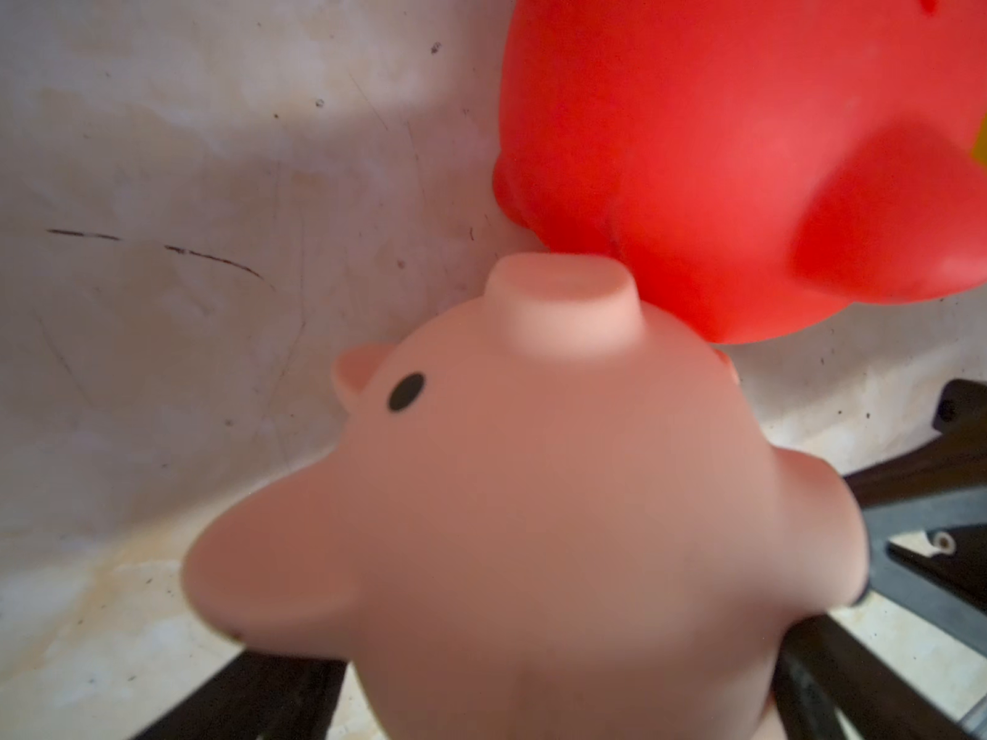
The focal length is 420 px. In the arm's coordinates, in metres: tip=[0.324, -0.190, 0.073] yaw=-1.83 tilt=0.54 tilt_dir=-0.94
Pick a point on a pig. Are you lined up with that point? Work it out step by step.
Pig: pixel (737, 145)
Where the gripper would land: (491, 499)
Error right in the image ≈ 0.023 m
Error up in the image ≈ 0.087 m
Image right, in the arm's axes = (cos(yaw), sin(yaw)) = (cos(-1.83), sin(-1.83)) = (-0.256, -0.967)
Image up, in the arm's axes = (-sin(yaw), cos(yaw)) = (0.967, -0.256)
Move = error right · image right + error up · image up = 0.023 · (-0.256, -0.967) + 0.087 · (0.967, -0.256) = (0.078, -0.045) m
New position = tip + move = (0.324, -0.190) + (0.078, -0.045) = (0.402, -0.235) m
Length of the move = √(0.078² + (-0.045)²) = 0.090 m
Lined up (within 0.02 m)? 0.090 ≥ 0.02, so no
